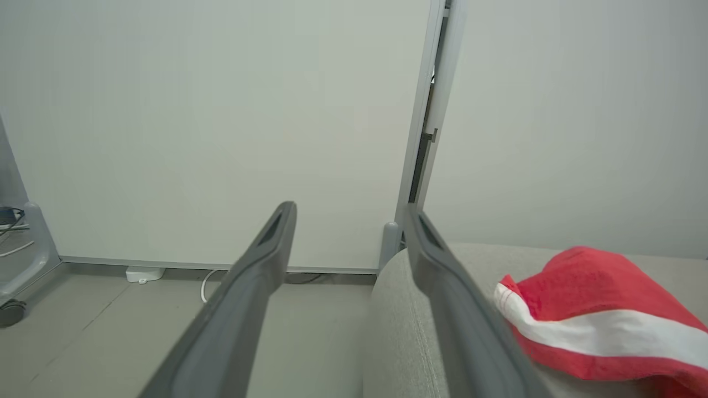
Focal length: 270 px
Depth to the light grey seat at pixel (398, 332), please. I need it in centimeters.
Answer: It's about 33.3cm away.
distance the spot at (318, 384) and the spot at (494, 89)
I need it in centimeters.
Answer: About 75.6cm apart.
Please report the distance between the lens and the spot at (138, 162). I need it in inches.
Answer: I'd estimate 24.8in.
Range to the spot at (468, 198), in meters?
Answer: I'd say 0.724m.
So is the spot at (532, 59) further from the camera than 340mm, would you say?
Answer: yes
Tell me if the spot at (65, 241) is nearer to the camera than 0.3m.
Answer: no
